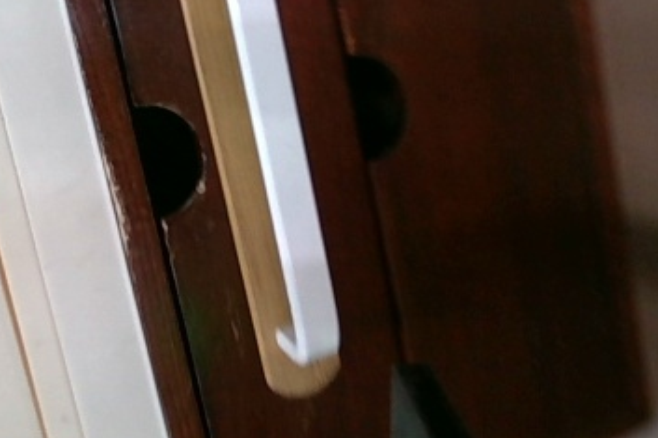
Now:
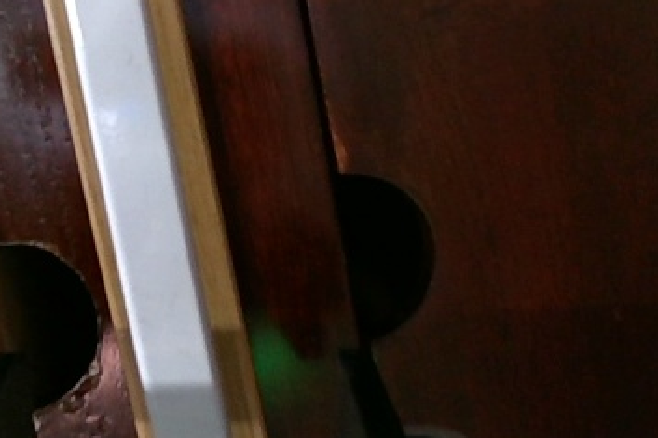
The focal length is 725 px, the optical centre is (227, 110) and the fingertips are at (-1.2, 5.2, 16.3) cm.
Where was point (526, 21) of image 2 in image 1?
out of view
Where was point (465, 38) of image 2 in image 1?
out of view
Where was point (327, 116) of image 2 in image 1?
[340, 19]
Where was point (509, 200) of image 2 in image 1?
[450, 72]
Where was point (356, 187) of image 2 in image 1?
[358, 64]
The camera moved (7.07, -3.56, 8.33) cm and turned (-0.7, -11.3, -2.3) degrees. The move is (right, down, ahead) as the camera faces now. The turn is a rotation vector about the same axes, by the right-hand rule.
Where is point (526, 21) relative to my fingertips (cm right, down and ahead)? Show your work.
Same point in image 1: out of view, so can't triangulate
Depth: about 16.5 cm
Right of the camera = (x - centre x) * depth / focal length = (526 - 227) * 16.5 / 725 = 6.8 cm
Down from the camera = (y - centre y) * depth / focal length = (21 - 110) * 16.5 / 725 = -2.0 cm
Offset = (right, down, depth) - fingertips = (6.8, -2.0, 16.5) - (-1.2, 5.2, 16.3) = (8.0, -7.2, 0.2) cm
Would closing now pinch that exact spot? no
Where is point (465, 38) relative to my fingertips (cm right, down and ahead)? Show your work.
Same point in image 1: out of view, so can't triangulate
Depth: about 16.5 cm
Right of the camera = (x - centre x) * depth / focal length = (465 - 227) * 16.5 / 725 = 5.4 cm
Down from the camera = (y - centre y) * depth / focal length = (38 - 110) * 16.5 / 725 = -1.6 cm
Offset = (right, down, depth) - fingertips = (5.4, -1.6, 16.5) - (-1.2, 5.2, 16.3) = (6.6, -6.8, 0.2) cm
Would closing now pinch that exact spot? no
